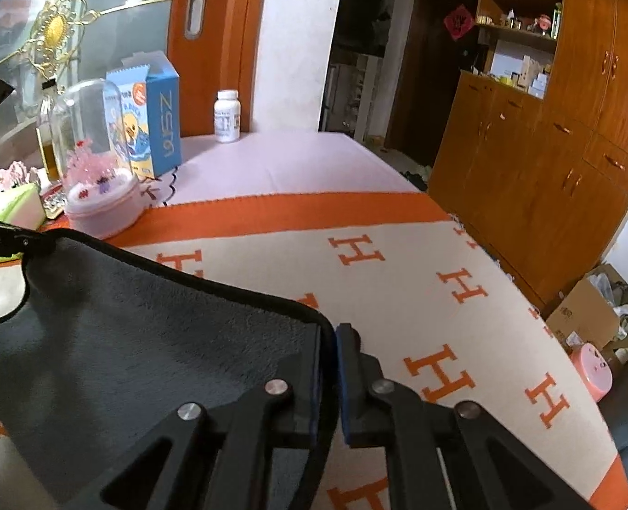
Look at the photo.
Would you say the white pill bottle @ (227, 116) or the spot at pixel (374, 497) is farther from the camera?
The white pill bottle @ (227, 116)
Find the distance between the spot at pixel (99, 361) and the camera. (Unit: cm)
~13.5 cm
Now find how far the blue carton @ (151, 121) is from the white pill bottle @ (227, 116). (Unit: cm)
~18.0 cm
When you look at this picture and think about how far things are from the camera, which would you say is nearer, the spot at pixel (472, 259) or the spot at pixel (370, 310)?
The spot at pixel (370, 310)
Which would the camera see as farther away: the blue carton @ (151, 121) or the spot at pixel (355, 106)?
The spot at pixel (355, 106)
